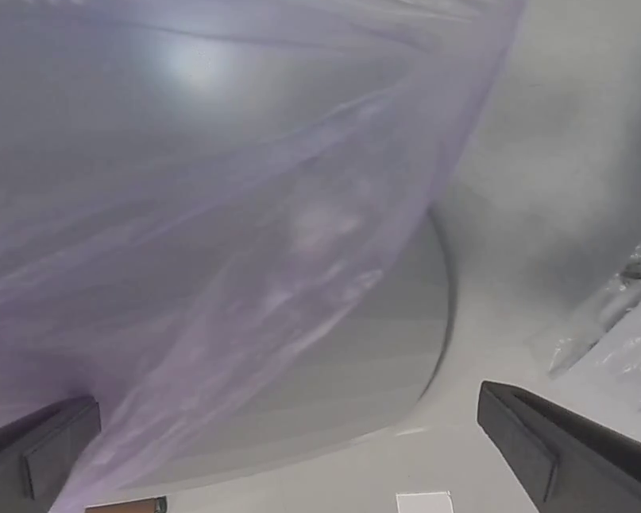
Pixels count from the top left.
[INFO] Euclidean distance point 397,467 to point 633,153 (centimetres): 20.4
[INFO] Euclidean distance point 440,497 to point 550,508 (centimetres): 15.5
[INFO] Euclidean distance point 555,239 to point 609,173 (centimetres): 3.9
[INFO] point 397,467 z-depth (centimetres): 22.9
